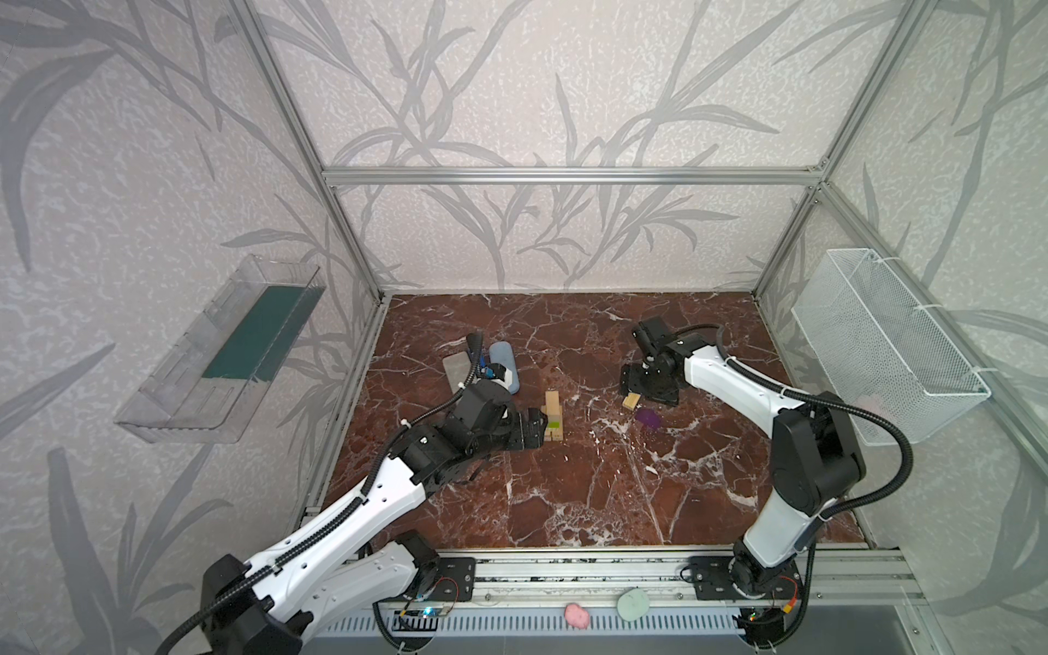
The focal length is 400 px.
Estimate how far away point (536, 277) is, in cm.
124.5
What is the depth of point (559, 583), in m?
0.759
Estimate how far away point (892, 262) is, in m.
0.781
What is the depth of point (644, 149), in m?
0.946
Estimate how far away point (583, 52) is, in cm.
79.2
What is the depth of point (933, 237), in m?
0.721
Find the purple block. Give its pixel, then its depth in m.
(649, 417), 0.955 m
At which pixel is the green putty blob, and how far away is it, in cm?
(633, 605), 70.7 cm
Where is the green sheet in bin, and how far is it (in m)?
(266, 338), 0.647 m
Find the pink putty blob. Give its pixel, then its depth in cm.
(576, 615), 69.6 cm
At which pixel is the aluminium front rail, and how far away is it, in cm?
(540, 575), 76.8 cm
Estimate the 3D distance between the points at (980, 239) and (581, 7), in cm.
77.9
